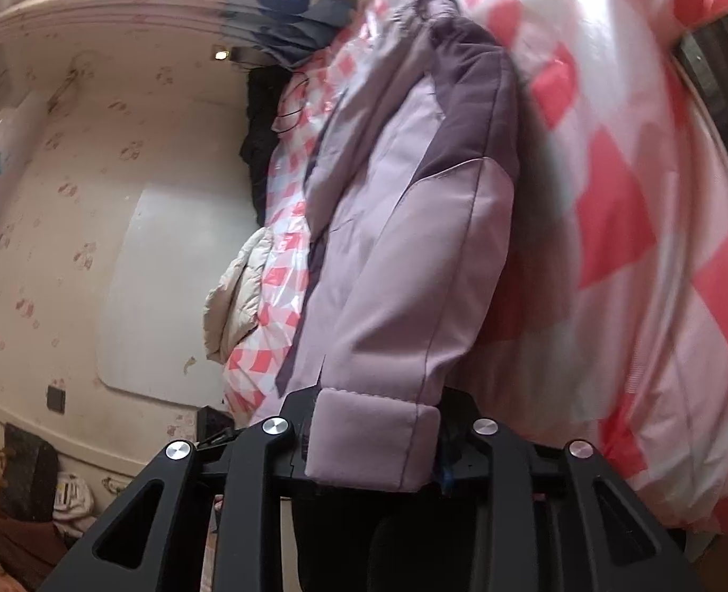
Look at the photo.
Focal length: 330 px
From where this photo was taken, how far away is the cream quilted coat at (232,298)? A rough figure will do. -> 81 centimeters
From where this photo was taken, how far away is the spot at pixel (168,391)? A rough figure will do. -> 96 centimeters
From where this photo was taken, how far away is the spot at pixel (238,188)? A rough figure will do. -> 126 centimeters
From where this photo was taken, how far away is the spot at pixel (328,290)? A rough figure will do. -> 47 centimeters
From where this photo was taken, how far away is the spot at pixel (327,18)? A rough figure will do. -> 81 centimeters
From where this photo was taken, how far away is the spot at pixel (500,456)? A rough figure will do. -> 7 centimeters
